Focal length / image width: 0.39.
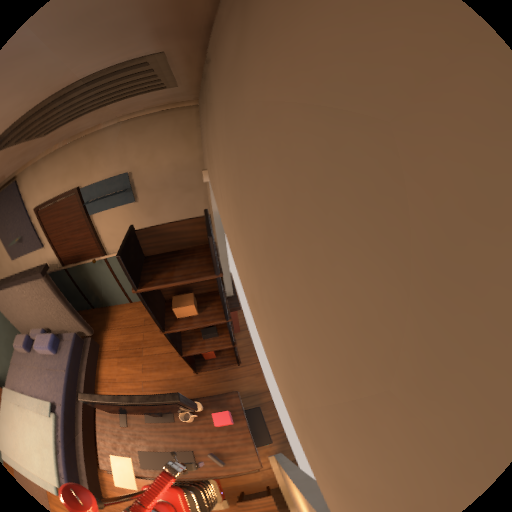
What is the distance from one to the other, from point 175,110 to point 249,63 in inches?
84.60

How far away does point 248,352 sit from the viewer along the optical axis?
2297 mm

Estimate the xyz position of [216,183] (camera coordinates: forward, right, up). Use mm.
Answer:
(732, -155, 285)

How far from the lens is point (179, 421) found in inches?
41.38

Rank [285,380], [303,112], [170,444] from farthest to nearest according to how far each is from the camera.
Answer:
1. [170,444]
2. [285,380]
3. [303,112]

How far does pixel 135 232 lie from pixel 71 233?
1.837m

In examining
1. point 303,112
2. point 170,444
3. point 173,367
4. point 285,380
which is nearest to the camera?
point 303,112

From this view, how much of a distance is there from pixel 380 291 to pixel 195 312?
1.578m

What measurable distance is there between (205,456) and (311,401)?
1502mm

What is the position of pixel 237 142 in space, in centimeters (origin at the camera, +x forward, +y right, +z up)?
(25.4, -2.7, 16.4)

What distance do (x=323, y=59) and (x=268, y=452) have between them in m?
2.447

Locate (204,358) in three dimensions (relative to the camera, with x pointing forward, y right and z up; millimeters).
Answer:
(2143, -629, -1253)

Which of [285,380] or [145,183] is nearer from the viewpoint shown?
[285,380]

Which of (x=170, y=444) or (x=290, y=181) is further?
(x=170, y=444)

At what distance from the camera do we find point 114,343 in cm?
223.3

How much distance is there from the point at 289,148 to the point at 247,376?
2441 mm

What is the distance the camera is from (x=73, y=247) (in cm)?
197.4

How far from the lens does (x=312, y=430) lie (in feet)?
0.527

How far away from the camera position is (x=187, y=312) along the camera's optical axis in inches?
57.56

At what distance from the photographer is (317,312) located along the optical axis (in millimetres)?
125

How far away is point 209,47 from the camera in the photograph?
35.8 cm

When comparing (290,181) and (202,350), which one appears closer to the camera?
(290,181)

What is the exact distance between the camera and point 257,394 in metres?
1.861
